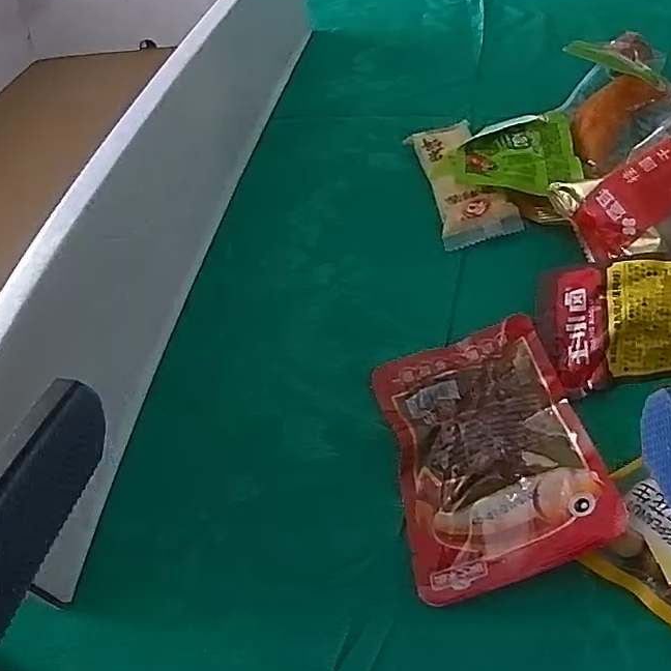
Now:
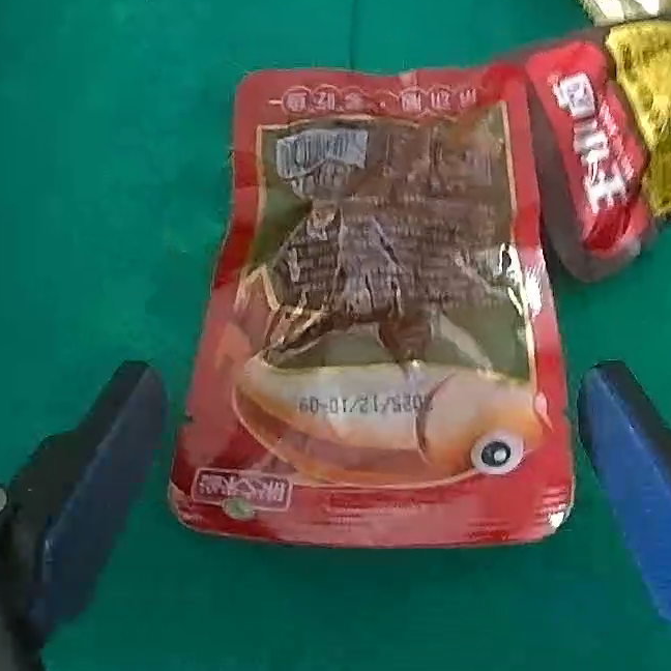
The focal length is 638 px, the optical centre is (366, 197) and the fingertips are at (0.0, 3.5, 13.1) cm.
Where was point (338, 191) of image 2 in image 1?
[452, 414]
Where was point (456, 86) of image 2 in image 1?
[494, 337]
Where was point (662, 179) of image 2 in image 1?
[624, 355]
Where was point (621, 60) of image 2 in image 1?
[611, 282]
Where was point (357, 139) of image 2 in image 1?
[451, 384]
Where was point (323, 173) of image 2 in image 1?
[439, 408]
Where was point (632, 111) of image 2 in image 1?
[607, 312]
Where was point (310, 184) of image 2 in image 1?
[434, 416]
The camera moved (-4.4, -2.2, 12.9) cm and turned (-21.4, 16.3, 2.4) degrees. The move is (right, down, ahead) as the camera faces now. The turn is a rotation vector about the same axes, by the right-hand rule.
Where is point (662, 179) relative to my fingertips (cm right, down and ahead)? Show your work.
In image 1: (624, 355)
Lens distortion: significant, but it mostly cancels in the depth
With the camera's turn undone = (624, 355) rotated by (21.4, -16.3, -2.4) degrees = (426, 103)
Shift in x = 426 - 662 = -236 px
Pixels from centre = 426 - 366 = 60 px
Depth = (focal length · move right - pixels from centre · move ahead) / shift = (638 · (-4.4) - 60 · 12.9) / (-236) = (-2807.2 - 774) / (-236) = -3581.2 / (-236) = 15.2 cm
Right of the camera ≈ 7.6 cm
Down from the camera ≈ -0.5 cm
From the fingertips = (right, down, depth) - fingertips = (7.6, -0.5, 15.2) - (0.0, 3.5, 13.1) = (7.6, -4.0, 2.1) cm
Would closing now pinch that exact spot? no
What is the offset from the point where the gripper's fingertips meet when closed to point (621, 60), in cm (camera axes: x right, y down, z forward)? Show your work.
In image 1: (611, 282)
Lens distortion: significant, but it mostly cancels in the depth
With the camera's turn undone = (611, 282) rotated by (21.4, -16.3, -2.4) degrees = (418, 35)
Shift in x = 418 - 621 = -203 px
Pixels from centre = 418 - 366 = 52 px
Depth = (focal length · move right - pixels from centre · move ahead) / shift = (638 · (-4.4) - 52 · 12.9) / (-203) = (-2807.2 - 670.8) / (-203) = -3478 / (-203) = 17.1 cm
Right of the camera ≈ 7.4 cm
Down from the camera ≈ -4.0 cm
From the fingertips = (right, down, depth) - fingertips = (7.4, -4.0, 17.1) - (0.0, 3.5, 13.1) = (7.4, -7.5, 4.0) cm
Would closing now pinch that exact spot? no
